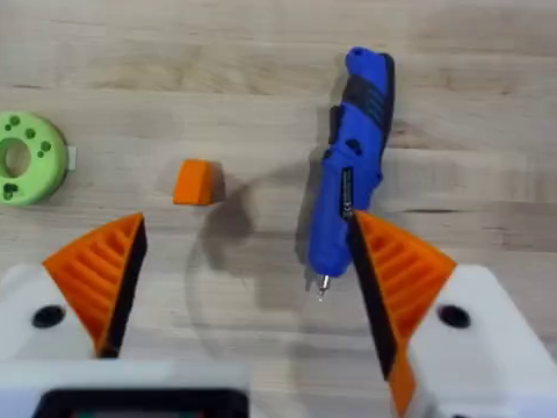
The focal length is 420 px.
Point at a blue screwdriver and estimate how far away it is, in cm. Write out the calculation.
Location: (357, 164)
Edges: (331, 277), (373, 52)
Size in the image = √((373 − 331)² + (277 − 52)²) = 229 px
Real size ≈ 20.0 cm
Depth = focal length × real size / size in the image = 420 × 20.0 / 229 = 36.7 cm
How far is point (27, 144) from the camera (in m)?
0.40
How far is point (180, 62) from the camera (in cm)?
41.2
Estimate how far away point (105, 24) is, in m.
0.41
